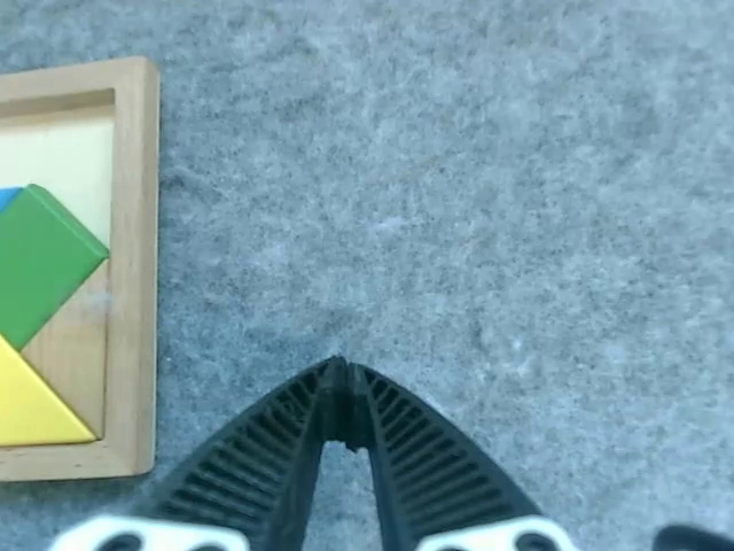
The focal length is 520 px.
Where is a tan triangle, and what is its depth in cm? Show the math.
Pixel: (67, 352)
Edges: (27, 345), (106, 349)
Apparent span = √((106 − 27)² + (349 − 345)²) = 79 px
Real span ≈ 2.3 cm
Distance = focal length × real span ÷ apparent span = 520 × 2.3 ÷ 79 = 15.1 cm
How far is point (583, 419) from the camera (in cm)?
13.2
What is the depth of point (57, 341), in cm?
14.2
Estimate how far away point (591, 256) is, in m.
0.139
